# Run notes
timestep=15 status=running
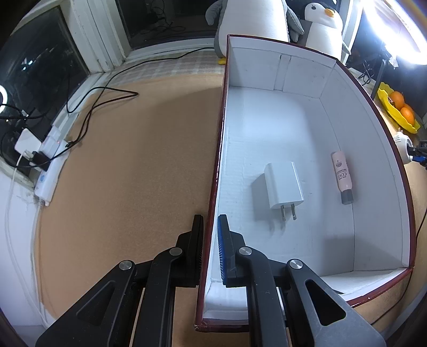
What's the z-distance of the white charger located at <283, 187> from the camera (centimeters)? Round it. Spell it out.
Sixteen centimetres

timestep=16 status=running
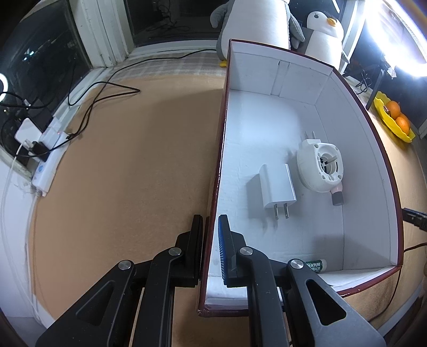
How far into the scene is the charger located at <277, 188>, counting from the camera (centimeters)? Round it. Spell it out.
Seventeen centimetres

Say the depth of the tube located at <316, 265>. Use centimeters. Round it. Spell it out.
Fourteen centimetres

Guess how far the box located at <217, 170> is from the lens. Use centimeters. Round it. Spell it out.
Ten centimetres

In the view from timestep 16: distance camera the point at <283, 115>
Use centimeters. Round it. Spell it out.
Twenty-five centimetres

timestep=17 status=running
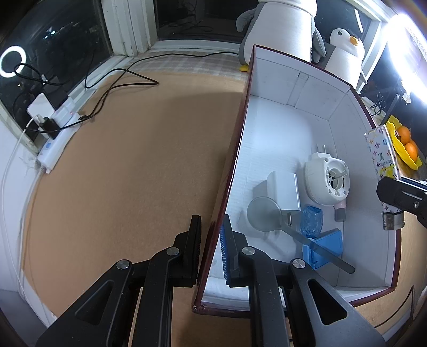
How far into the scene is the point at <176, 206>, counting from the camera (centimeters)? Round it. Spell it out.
Eighteen centimetres

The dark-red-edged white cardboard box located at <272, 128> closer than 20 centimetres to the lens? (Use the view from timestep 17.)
No

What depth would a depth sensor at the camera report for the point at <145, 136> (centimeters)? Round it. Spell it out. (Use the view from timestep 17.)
Twenty-three centimetres

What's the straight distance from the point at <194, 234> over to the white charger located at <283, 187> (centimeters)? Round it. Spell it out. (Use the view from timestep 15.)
Eleven centimetres

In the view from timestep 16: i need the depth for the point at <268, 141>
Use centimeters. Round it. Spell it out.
Twenty-two centimetres

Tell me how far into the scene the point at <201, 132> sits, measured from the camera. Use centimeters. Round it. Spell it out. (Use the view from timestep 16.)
Twenty-three centimetres

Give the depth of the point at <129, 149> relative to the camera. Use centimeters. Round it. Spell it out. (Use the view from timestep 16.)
Twenty-two centimetres

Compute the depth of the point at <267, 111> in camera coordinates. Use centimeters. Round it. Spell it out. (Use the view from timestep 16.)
Twenty-five centimetres

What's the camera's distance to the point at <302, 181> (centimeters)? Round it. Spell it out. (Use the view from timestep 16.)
Nineteen centimetres

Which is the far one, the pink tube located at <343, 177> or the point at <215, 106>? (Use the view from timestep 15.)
The point at <215, 106>

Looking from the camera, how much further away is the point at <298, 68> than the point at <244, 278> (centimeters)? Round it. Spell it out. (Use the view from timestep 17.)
Thirteen centimetres

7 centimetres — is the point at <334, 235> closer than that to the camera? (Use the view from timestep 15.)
No

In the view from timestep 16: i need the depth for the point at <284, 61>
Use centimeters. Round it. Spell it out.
Twenty centimetres

